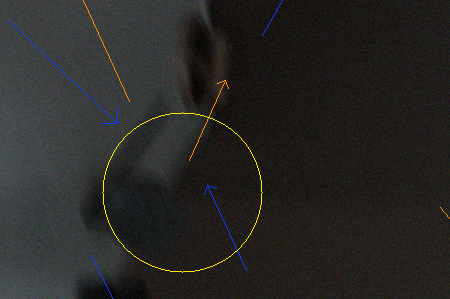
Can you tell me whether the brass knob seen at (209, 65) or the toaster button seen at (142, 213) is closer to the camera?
toaster button
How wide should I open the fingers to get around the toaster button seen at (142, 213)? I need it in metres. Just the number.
0.024
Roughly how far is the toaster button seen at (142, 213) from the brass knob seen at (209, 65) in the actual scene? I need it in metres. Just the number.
0.104
